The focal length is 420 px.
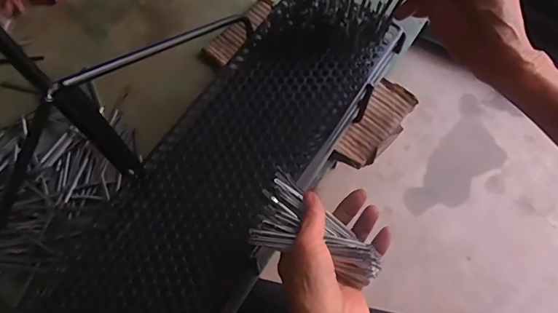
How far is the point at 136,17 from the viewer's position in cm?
59.7

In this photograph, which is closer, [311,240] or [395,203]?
[311,240]

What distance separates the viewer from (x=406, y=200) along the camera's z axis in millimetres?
1094

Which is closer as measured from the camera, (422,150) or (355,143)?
(355,143)

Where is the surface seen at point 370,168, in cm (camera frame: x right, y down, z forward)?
(23.4, 3.1, 108.7)

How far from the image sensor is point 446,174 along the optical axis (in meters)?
1.14

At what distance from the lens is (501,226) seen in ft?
3.67

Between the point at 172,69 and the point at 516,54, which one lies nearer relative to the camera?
the point at 516,54

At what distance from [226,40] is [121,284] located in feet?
1.12

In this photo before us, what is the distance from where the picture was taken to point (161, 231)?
38.9 centimetres

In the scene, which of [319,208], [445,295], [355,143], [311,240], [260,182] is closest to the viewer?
[311,240]

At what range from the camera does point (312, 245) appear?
329 mm

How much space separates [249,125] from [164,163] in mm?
92

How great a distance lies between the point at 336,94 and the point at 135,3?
0.34 meters

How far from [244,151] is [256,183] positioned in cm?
3.8

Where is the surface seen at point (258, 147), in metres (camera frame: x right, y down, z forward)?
(-0.020, -0.009, 0.424)

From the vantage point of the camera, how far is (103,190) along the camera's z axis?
1.600ft

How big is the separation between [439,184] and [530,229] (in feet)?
0.87

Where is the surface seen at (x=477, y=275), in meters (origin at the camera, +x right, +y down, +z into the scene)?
(0.485, 0.291, 1.038)

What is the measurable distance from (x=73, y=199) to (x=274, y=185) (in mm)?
245

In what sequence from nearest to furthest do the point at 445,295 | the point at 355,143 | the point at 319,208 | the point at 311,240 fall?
the point at 311,240 → the point at 319,208 → the point at 355,143 → the point at 445,295

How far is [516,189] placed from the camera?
1.15 meters

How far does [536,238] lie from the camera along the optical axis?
1.11m
